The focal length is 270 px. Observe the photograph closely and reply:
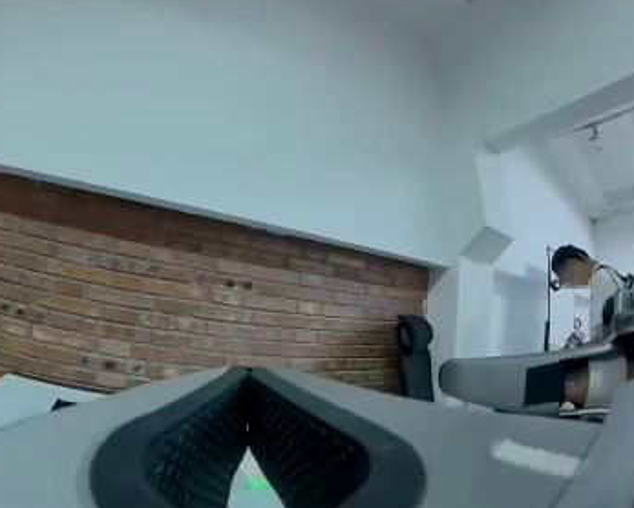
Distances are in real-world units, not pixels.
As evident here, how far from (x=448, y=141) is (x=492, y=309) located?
999 millimetres

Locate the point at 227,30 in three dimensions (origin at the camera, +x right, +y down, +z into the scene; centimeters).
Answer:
(-31.9, -93.0, 89.1)

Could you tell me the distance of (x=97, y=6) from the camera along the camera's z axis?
593mm

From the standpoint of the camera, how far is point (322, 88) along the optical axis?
1113 mm

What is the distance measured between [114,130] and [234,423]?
0.921 meters

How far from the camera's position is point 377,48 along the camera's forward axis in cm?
138.5

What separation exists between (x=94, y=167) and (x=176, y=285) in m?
0.475

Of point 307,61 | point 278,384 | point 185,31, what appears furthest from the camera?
point 307,61

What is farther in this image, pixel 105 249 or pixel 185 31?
pixel 185 31

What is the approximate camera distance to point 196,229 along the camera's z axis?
0.903m

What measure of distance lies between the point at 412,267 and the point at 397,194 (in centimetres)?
41.9

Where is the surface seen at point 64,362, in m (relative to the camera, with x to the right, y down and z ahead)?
(-0.774, 0.377, 0.618)

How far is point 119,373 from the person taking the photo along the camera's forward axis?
2.351ft

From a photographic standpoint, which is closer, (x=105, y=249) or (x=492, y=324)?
(x=105, y=249)

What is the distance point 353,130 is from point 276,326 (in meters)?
0.889

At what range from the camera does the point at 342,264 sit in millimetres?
1238

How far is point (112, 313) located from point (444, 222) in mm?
1578

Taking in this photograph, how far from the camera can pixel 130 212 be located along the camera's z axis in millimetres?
778

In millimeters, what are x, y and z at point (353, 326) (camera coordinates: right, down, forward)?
(167, 319, 1244)

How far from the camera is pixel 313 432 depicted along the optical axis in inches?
2.98

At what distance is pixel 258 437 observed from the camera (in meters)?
0.099

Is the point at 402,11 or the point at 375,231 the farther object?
the point at 402,11

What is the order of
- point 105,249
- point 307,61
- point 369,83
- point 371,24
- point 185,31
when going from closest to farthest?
point 105,249, point 185,31, point 307,61, point 369,83, point 371,24
